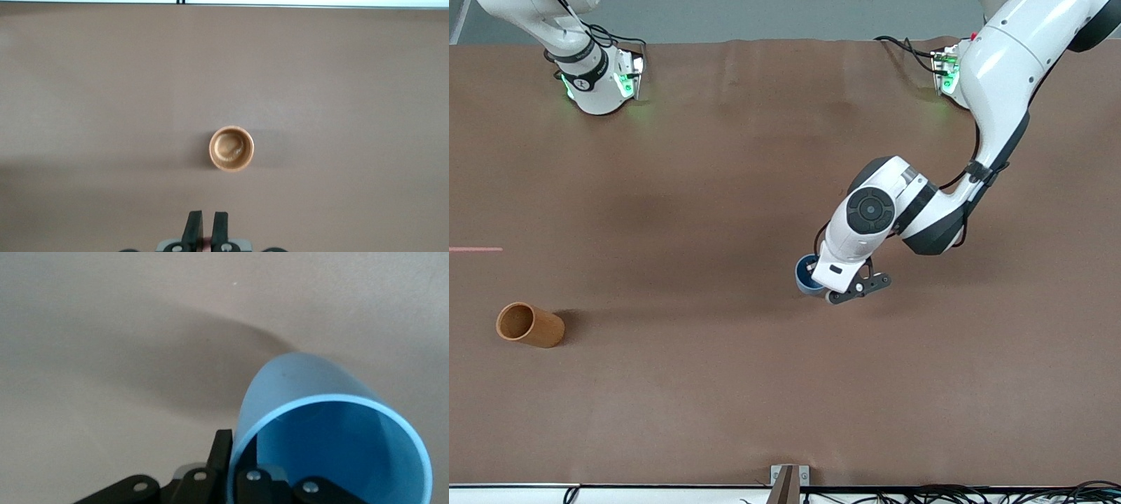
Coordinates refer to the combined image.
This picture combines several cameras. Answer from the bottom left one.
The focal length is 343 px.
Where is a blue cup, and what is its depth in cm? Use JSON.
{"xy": [341, 446], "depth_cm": 19.3}
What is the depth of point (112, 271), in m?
0.219
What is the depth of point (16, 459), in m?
0.247
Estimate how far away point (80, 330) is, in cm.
22.7
